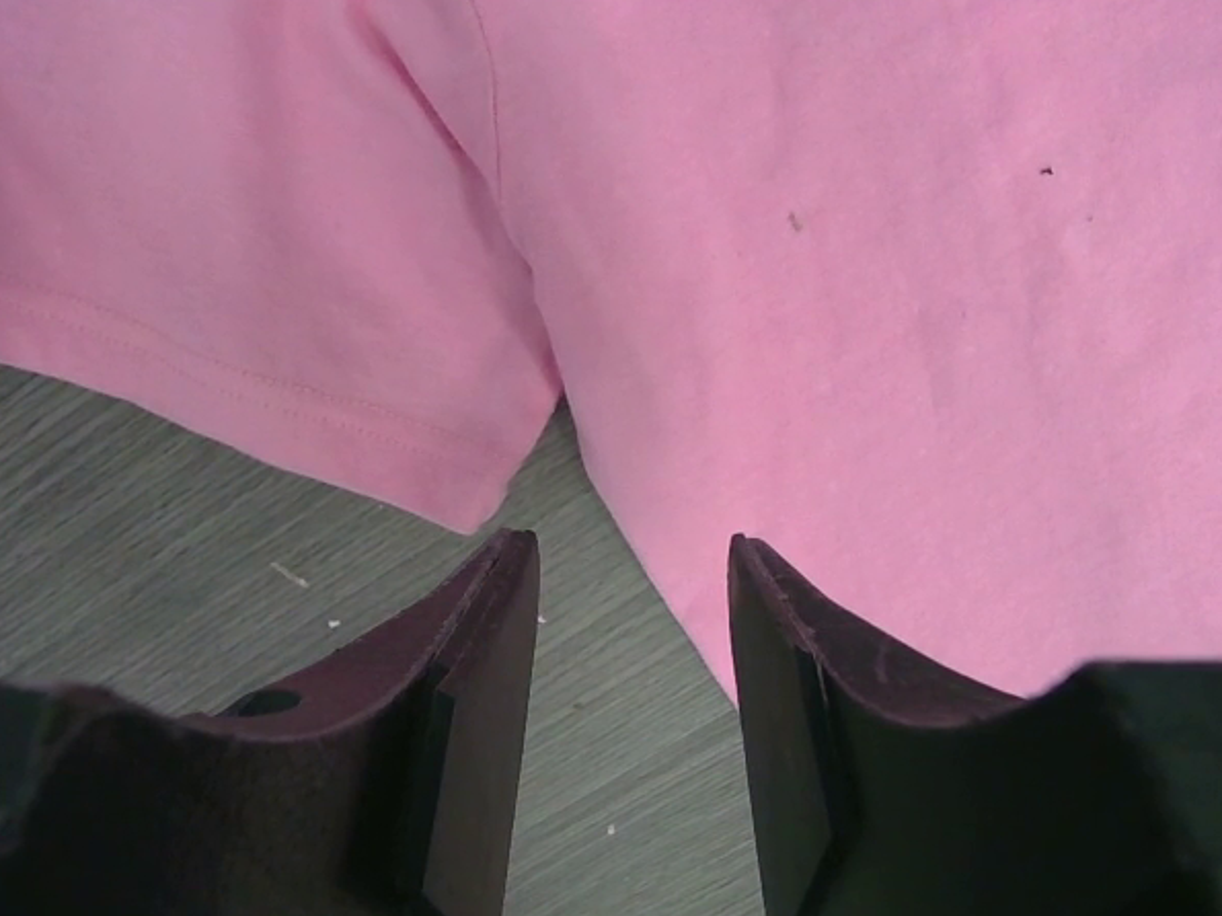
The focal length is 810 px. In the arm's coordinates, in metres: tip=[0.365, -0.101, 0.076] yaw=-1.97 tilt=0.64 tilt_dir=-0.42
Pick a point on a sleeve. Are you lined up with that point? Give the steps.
Sleeve: pixel (251, 245)
Spot straight below the gripper: (630, 470)
Error right in the image: about -0.089 m
Error up in the image: about 0.055 m
Image right, in the arm's axes = (cos(yaw), sin(yaw)) = (cos(-1.97), sin(-1.97)) = (-0.389, -0.921)
Image up, in the arm's axes = (-sin(yaw), cos(yaw)) = (0.921, -0.389)
Move = error right * image right + error up * image up = -0.089 * (-0.389, -0.921) + 0.055 * (0.921, -0.389) = (0.085, 0.061) m
Target = tip + move = (0.365, -0.101) + (0.085, 0.061) = (0.450, -0.040) m
Distance to move = sqrt(0.085^2 + 0.061^2) = 0.105 m
Lined up (within 0.02 m)? 0.105 >= 0.02, so no
